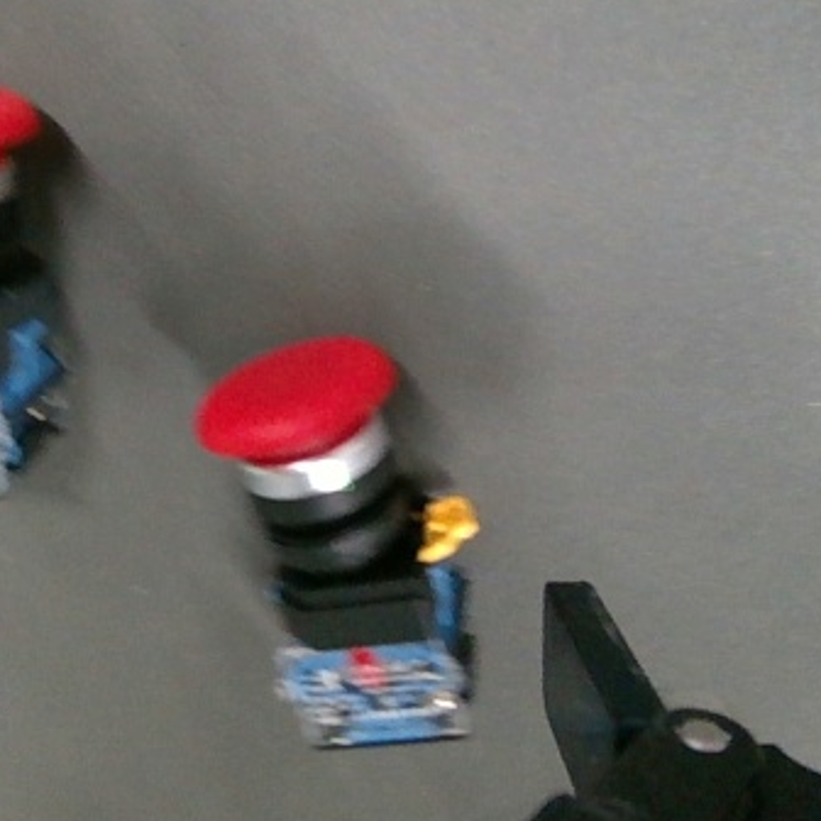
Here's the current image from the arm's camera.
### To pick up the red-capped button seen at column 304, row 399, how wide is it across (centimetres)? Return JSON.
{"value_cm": 3.8}

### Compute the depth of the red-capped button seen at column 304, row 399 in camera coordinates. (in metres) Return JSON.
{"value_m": 0.167}

